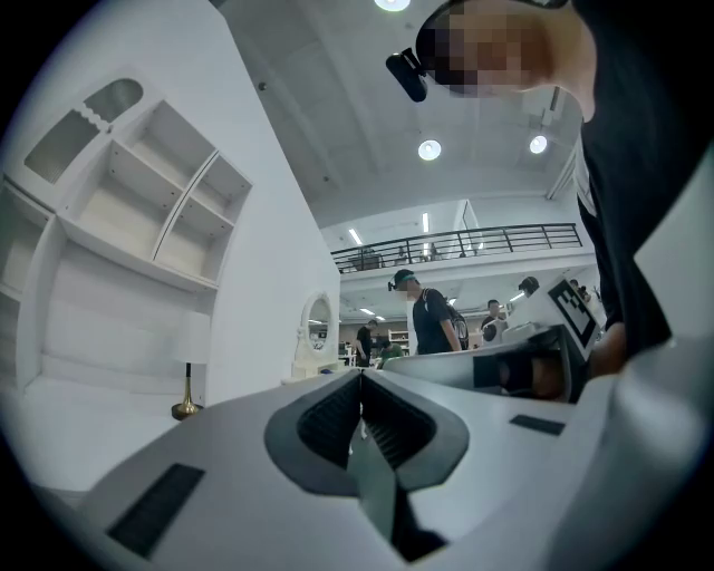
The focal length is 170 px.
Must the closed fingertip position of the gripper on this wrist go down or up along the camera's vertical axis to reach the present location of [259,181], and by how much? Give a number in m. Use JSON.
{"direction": "up", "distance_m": 0.868}

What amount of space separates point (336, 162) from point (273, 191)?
13.109 ft

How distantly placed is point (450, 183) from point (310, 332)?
5.211 m

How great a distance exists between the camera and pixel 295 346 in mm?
1320

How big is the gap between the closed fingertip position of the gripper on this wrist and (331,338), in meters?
1.860

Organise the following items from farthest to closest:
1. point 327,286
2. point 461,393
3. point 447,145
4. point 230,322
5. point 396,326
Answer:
1. point 396,326
2. point 447,145
3. point 327,286
4. point 230,322
5. point 461,393

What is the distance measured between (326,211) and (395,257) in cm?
271.0

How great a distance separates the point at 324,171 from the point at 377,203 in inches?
73.77

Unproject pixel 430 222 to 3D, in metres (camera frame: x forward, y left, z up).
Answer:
(5.332, -2.513, 2.181)

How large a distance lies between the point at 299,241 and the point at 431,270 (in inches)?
117.13

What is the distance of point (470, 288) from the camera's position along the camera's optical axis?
398.3cm

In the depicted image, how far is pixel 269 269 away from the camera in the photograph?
3.791 ft

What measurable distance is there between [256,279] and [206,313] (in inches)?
19.50

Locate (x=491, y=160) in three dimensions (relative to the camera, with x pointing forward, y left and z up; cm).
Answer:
(344.4, -392.4, 368.0)

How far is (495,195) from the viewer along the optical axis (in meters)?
3.675

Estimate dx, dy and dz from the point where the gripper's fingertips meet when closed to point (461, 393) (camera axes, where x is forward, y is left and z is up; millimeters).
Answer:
(-44, -43, 1)

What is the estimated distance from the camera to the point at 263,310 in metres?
1.068

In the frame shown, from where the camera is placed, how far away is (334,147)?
12.398 ft

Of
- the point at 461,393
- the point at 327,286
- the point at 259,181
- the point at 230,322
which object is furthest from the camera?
the point at 327,286

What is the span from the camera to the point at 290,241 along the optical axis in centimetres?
141.3

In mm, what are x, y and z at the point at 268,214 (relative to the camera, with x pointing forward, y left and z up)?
(1172, 691, 556)

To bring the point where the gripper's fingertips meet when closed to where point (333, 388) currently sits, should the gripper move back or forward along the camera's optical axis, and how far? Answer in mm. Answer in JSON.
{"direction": "back", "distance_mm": 27}

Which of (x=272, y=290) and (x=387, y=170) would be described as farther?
(x=387, y=170)

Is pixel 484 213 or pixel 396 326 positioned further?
pixel 396 326

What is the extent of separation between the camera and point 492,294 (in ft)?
14.374

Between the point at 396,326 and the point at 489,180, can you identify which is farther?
the point at 396,326

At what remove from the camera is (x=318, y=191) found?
500.5cm
